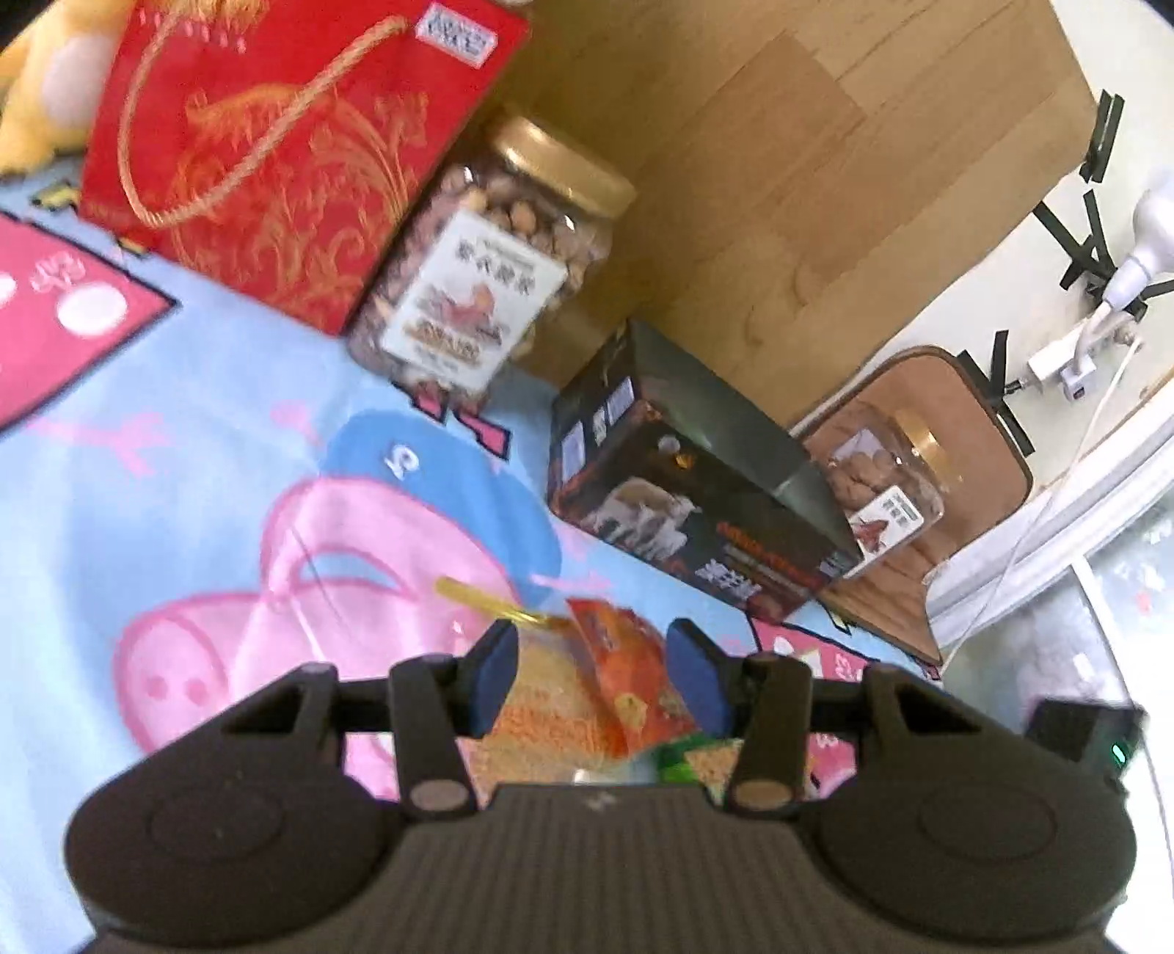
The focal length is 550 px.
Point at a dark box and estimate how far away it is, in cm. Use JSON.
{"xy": [666, 465], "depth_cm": 27.6}
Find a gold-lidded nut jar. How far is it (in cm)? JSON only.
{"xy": [511, 230], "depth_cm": 22.4}
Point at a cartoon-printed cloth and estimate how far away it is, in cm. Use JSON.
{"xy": [230, 508], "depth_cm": 17.0}
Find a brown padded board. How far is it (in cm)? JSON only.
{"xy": [927, 382], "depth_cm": 44.4}
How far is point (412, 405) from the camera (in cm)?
27.2
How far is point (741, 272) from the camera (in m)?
0.384
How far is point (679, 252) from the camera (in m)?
0.371
